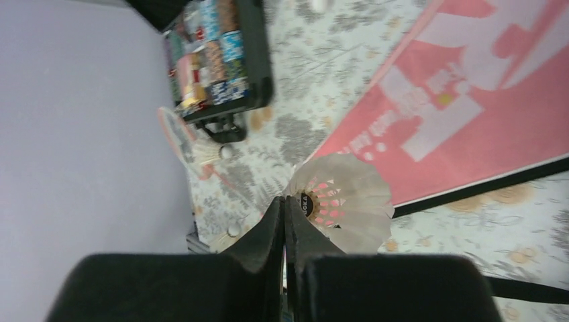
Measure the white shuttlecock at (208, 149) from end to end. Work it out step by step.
Actual span ~ 8.4 cm
Endpoints: (193, 154), (230, 144)
Span in pixels = sqrt((230 - 193)**2 + (154 - 144)**2) = 38 px
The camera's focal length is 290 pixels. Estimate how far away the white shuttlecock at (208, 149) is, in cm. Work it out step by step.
Distance = focal length * actual span / span in pixels = 290 * 8.4 / 38 = 64.1 cm
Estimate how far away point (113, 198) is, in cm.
82.4
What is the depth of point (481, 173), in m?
0.275
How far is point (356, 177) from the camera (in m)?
0.174
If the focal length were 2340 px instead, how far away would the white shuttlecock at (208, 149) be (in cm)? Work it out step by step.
Distance = focal length * actual span / span in pixels = 2340 * 8.4 / 38 = 517.3 cm
